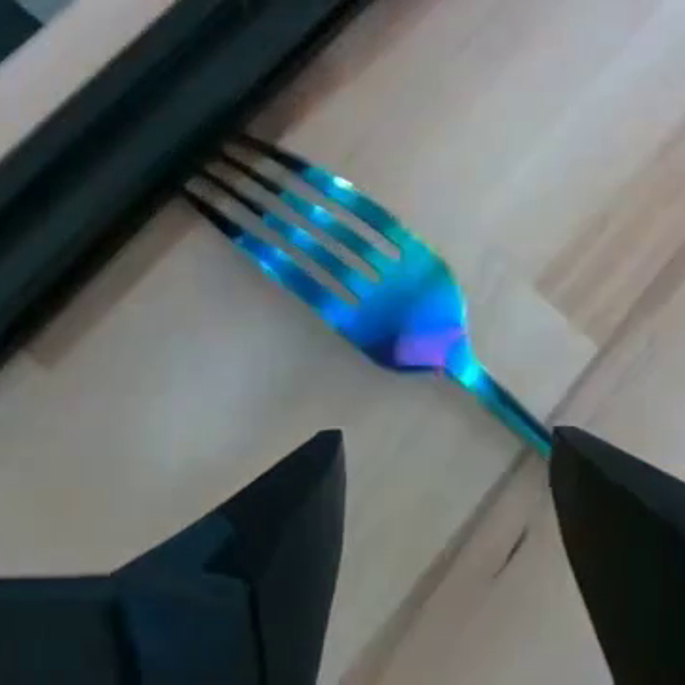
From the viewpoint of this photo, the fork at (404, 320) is 0.122 m away.
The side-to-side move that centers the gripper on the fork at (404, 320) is 0.007 m to the left.
